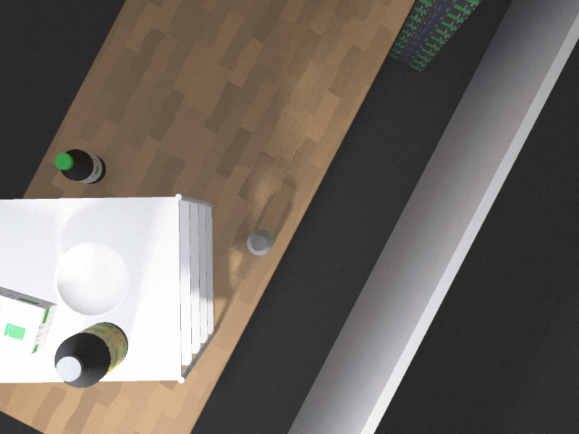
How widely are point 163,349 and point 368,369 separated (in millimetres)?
659

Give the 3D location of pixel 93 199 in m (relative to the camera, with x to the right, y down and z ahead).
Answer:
(-0.283, -0.026, 1.283)

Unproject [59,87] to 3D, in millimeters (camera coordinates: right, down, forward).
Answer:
(-686, -386, 2658)

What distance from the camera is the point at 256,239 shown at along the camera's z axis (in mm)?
1681

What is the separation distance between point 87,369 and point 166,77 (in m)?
0.872

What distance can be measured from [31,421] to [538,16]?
55.29 inches

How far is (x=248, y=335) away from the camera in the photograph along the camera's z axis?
8.696 feet

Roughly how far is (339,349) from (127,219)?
1.277 meters

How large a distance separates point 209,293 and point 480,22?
52.63 inches

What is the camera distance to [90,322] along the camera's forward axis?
1281 millimetres

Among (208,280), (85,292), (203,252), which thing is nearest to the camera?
(85,292)

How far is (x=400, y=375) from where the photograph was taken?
1.562 metres

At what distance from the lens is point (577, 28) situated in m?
1.567

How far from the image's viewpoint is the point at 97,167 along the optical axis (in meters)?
1.747

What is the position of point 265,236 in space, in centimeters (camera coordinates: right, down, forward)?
(-4.5, 3.7, 171.0)

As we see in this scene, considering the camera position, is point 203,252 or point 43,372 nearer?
point 43,372

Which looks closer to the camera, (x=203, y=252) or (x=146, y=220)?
(x=146, y=220)

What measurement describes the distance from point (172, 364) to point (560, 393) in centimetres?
170.8

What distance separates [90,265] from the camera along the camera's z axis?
50.31 inches

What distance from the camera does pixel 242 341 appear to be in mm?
2650

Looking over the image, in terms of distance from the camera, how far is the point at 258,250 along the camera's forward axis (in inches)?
66.17

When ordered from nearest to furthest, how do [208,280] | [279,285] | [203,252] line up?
[203,252] → [208,280] → [279,285]

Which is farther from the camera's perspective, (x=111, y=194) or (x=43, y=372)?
(x=111, y=194)
